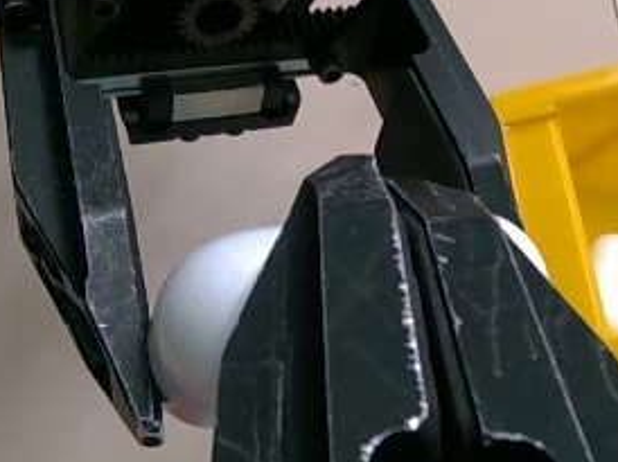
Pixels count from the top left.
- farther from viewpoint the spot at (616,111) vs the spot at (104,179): spot at (616,111)
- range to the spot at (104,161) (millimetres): 132
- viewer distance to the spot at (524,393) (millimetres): 64
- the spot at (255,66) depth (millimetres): 168
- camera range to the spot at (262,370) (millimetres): 66
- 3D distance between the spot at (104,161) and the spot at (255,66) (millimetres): 47
